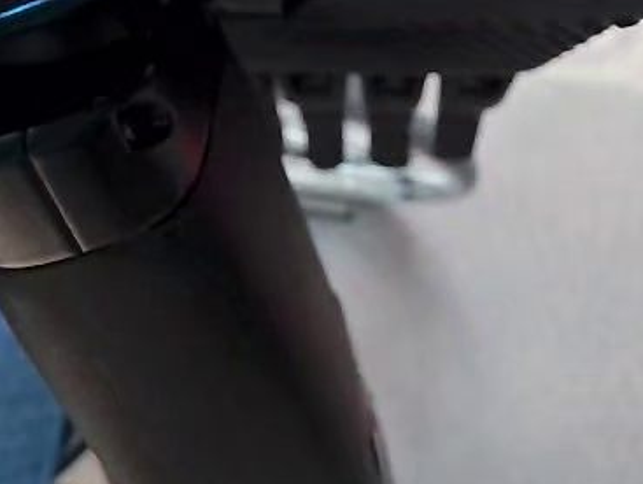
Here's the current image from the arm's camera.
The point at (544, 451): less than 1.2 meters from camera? Yep
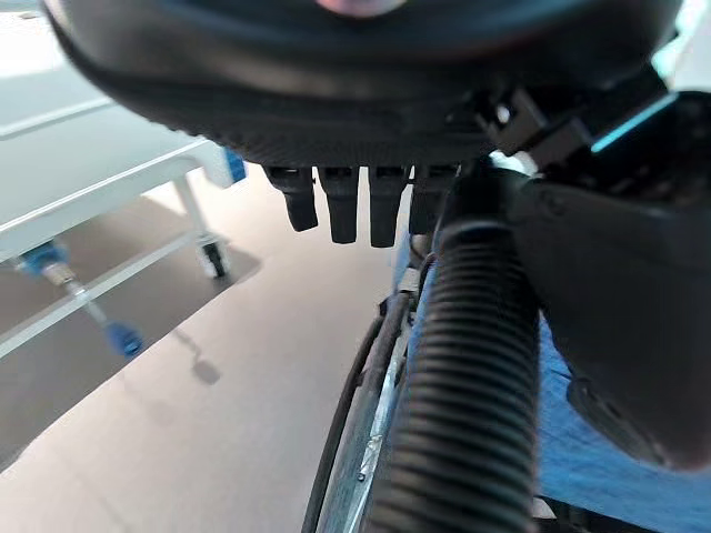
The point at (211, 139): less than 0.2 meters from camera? Yep
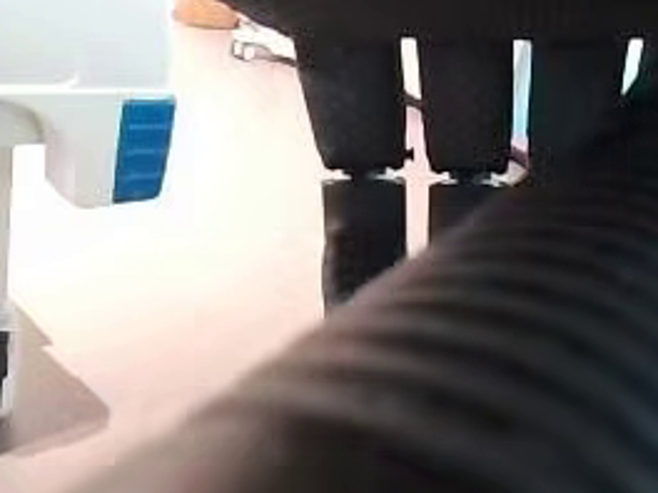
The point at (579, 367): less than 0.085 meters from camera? Yep
